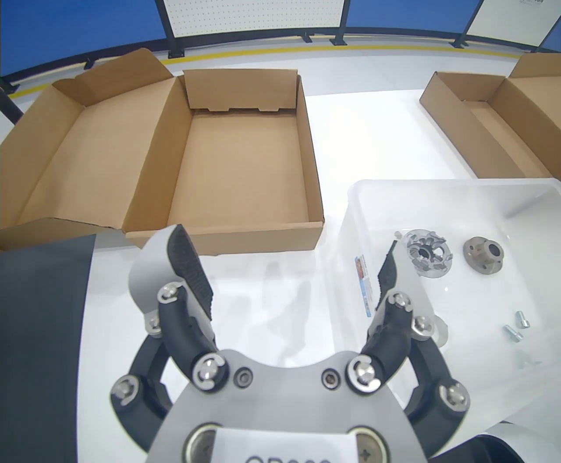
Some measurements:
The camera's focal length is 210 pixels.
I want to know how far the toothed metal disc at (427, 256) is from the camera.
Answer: 234mm
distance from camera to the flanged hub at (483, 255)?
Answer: 264mm
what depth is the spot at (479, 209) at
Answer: 271mm
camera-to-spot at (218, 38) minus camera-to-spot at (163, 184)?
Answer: 1105mm
